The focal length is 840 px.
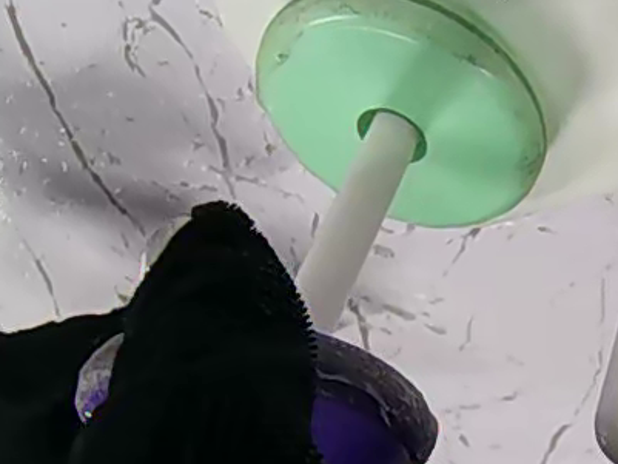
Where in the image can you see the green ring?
(399, 104)

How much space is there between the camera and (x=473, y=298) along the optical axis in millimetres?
311

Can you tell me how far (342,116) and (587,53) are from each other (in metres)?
0.052

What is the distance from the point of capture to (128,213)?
0.358m

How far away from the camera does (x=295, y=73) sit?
178mm

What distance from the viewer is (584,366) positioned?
0.320 m

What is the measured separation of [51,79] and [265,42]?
0.141 meters

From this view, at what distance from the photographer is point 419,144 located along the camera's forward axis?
0.583ft

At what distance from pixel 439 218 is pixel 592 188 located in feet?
0.115

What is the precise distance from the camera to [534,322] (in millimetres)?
309

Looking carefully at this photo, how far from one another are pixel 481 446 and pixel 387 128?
0.967ft

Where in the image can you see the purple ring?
(367, 427)

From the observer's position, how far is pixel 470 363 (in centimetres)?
35.5

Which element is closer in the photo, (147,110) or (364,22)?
(364,22)

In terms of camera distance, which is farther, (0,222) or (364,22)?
(0,222)

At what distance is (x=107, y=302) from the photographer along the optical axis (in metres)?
0.447

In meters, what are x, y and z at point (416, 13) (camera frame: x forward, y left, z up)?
(0.161, -0.021, 0.039)

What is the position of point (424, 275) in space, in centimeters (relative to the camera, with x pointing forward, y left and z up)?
(31.0, -4.3, -1.6)

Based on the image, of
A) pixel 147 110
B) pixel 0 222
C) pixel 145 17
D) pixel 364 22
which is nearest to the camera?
pixel 364 22
